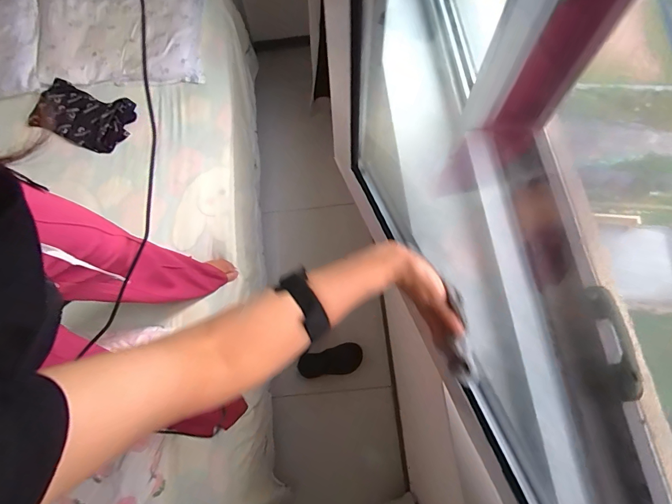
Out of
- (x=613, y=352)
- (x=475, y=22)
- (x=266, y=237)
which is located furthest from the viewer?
(x=266, y=237)

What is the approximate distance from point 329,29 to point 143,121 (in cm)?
77.2

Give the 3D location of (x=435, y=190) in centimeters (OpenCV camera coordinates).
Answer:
(34.6, -21.3, 132.6)

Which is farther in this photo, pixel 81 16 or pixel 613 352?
pixel 81 16

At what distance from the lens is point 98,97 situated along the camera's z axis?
4.594 feet

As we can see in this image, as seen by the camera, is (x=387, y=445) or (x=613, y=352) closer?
(x=613, y=352)

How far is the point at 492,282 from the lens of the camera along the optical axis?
122.0 centimetres

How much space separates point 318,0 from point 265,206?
0.843m

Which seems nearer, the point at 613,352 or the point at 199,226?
the point at 613,352

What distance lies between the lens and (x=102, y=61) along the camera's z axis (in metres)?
1.456

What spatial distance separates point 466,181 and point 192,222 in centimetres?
91.1

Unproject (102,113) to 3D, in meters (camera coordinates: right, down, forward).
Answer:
(-0.822, -0.487, 1.351)

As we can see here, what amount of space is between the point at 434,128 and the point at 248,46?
970 mm

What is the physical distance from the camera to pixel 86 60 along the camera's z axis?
4.786ft

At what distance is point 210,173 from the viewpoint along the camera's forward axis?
1.301m

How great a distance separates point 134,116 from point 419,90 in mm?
1001

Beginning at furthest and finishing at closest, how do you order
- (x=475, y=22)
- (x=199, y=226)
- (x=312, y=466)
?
(x=312, y=466), (x=199, y=226), (x=475, y=22)

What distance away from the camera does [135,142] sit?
1.344 meters

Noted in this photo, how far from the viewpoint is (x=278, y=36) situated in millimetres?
2020

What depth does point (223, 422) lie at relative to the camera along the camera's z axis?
3.514 ft

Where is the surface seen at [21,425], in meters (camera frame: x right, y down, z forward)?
(-0.150, 0.082, 0.182)

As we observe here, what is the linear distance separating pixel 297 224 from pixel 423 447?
1.021 metres

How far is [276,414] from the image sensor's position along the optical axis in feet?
4.779
